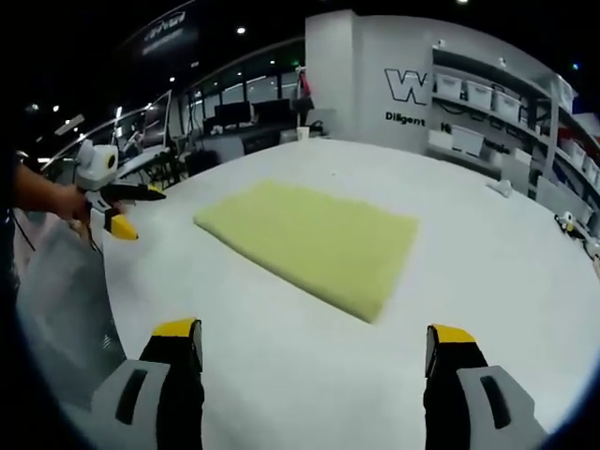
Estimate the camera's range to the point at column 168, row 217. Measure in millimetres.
It's 380 mm away.
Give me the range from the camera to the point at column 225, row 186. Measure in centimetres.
That's 50.5 cm.
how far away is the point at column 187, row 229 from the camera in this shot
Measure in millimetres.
Its depth is about 331 mm.
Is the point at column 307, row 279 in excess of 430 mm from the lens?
No
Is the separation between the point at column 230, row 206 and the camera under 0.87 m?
Yes
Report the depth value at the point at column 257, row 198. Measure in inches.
16.3 in.
